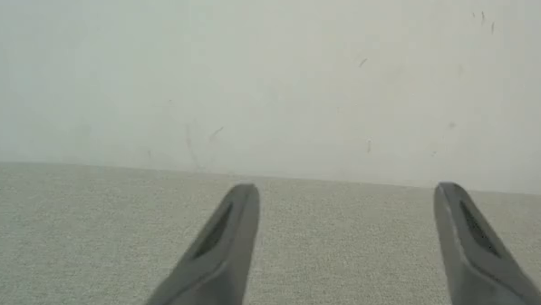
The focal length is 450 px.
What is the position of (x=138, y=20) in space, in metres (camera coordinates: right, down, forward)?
(-0.168, -0.171, 0.616)

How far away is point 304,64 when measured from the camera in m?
0.628

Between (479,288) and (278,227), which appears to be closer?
(479,288)

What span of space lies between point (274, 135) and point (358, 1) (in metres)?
0.228

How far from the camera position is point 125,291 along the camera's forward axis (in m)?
0.335

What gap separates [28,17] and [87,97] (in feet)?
0.392

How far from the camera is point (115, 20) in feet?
2.029

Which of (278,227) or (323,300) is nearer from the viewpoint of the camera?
(323,300)

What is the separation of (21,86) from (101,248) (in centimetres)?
38.0

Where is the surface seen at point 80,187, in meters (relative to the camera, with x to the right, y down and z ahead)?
(-0.184, 0.034, 0.489)

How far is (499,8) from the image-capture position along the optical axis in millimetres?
574

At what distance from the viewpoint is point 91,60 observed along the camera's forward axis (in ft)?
2.110

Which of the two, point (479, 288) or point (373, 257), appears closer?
point (479, 288)

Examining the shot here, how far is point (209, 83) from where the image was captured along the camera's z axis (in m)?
0.648

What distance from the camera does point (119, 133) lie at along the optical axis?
68.8cm

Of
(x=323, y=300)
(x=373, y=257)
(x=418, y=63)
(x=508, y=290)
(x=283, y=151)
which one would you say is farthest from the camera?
(x=283, y=151)

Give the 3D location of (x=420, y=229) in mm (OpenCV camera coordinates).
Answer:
(142, 75, 417)

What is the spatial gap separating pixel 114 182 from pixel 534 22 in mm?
578

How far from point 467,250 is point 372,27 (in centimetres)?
56.4

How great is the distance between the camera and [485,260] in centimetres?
7.4

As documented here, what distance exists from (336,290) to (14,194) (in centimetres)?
32.5

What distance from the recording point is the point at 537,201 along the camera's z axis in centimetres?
48.8

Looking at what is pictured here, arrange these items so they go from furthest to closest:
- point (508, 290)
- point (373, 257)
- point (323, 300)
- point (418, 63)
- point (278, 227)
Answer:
point (418, 63) > point (278, 227) > point (373, 257) > point (323, 300) > point (508, 290)
